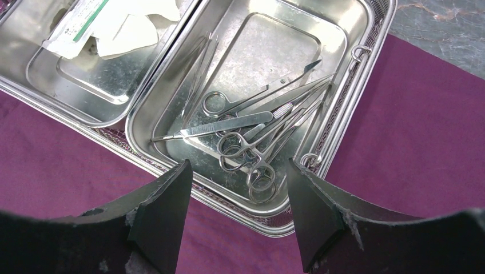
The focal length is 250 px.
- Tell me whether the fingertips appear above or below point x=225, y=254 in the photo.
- Above.
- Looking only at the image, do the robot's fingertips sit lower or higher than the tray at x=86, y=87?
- Lower.
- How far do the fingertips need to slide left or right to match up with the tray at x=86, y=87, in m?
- Left by 0.166 m.
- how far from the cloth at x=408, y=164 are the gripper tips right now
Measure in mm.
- 209 mm.
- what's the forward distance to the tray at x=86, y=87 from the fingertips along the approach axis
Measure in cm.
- 12.9 cm.
